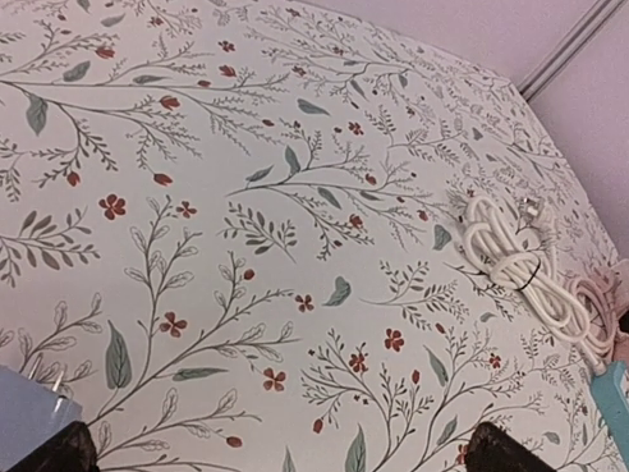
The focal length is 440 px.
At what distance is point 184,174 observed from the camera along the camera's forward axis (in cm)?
27.3

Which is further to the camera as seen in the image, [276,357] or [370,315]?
[370,315]

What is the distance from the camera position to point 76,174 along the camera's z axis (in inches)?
9.19

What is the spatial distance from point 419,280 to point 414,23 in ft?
1.45

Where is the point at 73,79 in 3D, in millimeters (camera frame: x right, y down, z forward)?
(-173, -114, 268)

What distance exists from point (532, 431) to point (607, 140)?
59.7 cm

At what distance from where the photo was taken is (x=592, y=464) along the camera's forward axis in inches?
12.55

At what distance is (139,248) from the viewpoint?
0.23m

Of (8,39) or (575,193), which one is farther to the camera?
(575,193)

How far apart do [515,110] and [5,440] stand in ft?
2.53

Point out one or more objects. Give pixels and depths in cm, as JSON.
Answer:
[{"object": "small adapter", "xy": [17, 417], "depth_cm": 13.5}]

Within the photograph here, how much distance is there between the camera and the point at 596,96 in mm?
668

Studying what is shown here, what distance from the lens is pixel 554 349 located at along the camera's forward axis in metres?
0.37

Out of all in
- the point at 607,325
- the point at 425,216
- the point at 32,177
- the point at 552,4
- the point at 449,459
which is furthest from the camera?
the point at 552,4

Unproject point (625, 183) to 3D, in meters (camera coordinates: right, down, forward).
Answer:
(0.548, -0.089, 0.630)

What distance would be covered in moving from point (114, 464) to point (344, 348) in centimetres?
14.9

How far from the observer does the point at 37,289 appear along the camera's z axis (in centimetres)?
18.9

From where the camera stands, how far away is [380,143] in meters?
0.40
